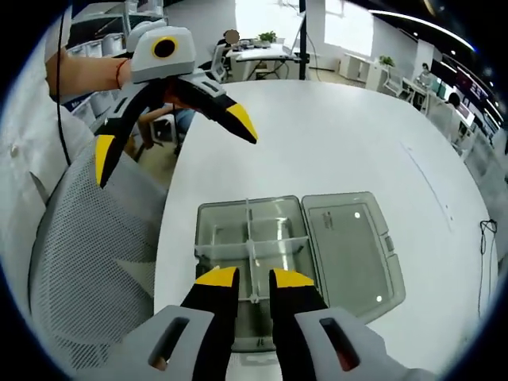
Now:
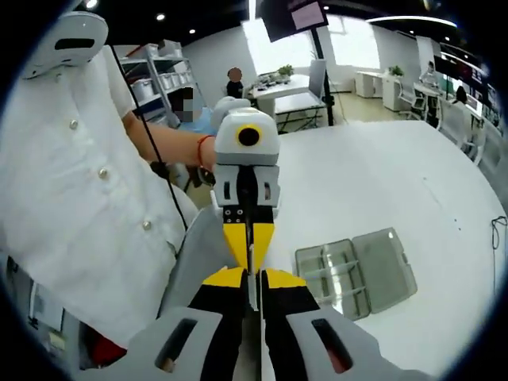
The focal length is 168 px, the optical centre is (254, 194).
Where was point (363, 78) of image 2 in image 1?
[350, 61]
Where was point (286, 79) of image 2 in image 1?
[266, 45]
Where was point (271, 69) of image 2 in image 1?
[254, 35]
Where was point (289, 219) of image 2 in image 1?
[214, 164]
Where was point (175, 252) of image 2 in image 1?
[46, 194]
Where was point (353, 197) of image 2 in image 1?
[312, 146]
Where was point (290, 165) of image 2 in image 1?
hidden
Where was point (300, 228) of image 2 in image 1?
[226, 177]
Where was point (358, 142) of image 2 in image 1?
[329, 97]
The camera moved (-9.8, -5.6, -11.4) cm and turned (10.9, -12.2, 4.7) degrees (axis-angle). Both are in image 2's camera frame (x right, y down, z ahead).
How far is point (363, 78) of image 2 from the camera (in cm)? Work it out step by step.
Match in image 1: (350, 61)
Lens distortion: too large to triangulate
Depth by eye: about 278.8 cm
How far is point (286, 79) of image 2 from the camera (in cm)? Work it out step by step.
Match in image 1: (266, 45)
Lens distortion: too large to triangulate
Depth by eye: about 240.2 cm
